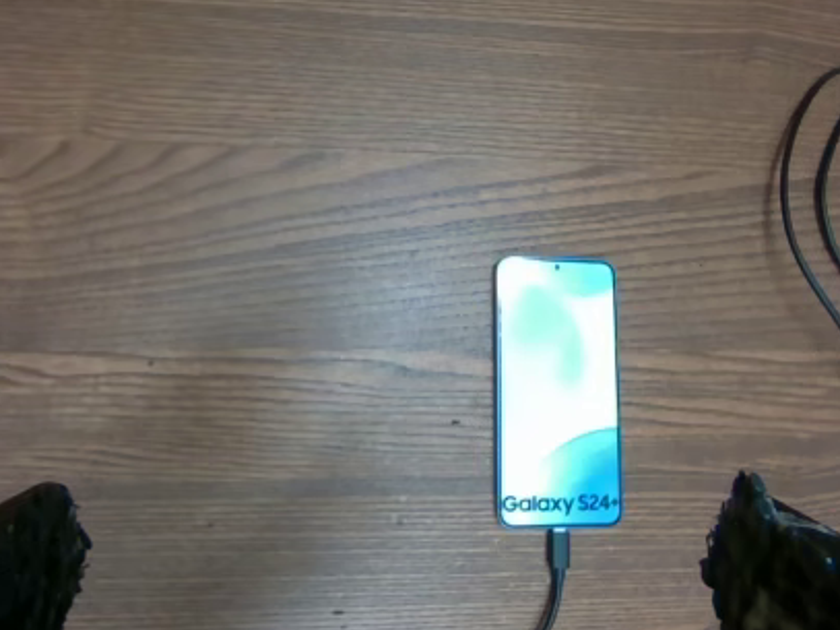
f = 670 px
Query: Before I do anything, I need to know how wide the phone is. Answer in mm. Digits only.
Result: 75
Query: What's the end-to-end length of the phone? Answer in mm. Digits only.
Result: 158
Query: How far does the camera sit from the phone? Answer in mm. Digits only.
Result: 408
